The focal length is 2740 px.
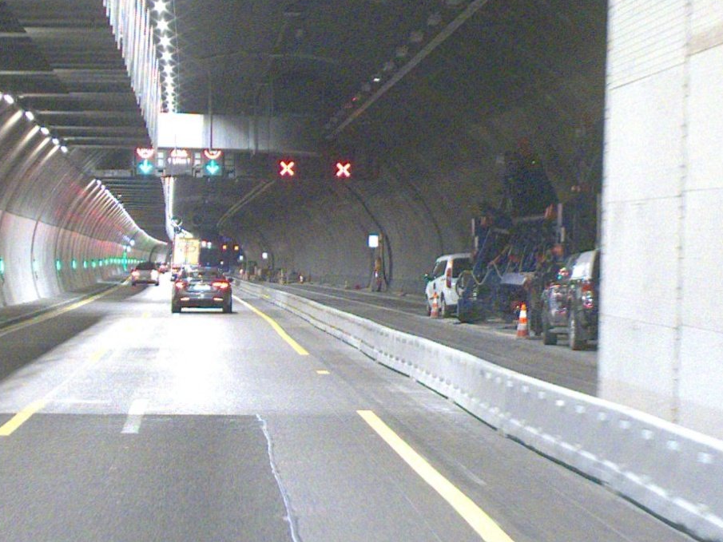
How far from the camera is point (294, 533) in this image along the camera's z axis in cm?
1517

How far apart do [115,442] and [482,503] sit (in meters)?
5.99

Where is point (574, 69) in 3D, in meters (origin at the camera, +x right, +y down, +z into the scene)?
(4.89, -4.62, 63.28)

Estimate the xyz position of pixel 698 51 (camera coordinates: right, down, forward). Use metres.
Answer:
(2.62, -1.69, 21.43)

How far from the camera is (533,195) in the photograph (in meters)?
73.8

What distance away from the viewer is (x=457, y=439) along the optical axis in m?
23.3

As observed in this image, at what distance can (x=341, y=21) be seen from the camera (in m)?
76.3

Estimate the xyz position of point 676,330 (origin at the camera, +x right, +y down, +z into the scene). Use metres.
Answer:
(2.52, 0.48, 22.06)

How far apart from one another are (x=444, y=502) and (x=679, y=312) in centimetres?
531

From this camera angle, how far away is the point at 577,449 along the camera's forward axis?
2104 cm

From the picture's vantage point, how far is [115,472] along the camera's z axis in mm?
19440

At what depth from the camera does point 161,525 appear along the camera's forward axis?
15580 mm

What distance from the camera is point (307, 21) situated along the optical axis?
75497mm

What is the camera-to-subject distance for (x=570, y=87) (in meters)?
67.1
